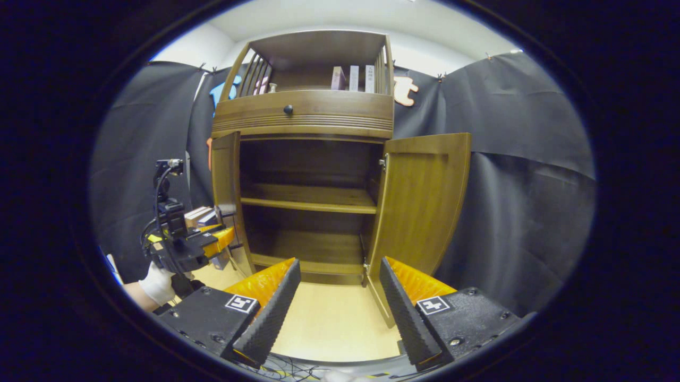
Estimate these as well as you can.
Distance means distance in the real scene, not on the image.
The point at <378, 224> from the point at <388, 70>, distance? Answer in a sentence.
Measured in 3D, the distance from the point at <378, 224> to the point at <388, 70> is 21.5 inches.
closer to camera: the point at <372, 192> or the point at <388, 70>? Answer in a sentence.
Of the point at <372, 192> and the point at <388, 70>, the camera is closer to the point at <388, 70>.
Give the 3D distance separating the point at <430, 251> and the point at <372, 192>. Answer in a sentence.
The point at <430, 251> and the point at <372, 192> sit about 15.4 inches from each other.
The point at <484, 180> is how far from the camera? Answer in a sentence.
From the viewpoint of this photo, the point at <484, 180> is 23.3 inches away.
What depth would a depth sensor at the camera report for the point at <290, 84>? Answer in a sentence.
The picture puts the point at <290, 84> at a depth of 26.2 inches.
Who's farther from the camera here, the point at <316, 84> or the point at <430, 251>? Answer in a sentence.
Comparing the point at <316, 84> with the point at <430, 251>, the object at greater depth is the point at <316, 84>.
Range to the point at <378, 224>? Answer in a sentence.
The point at <378, 224> is at a depth of 18.3 inches.
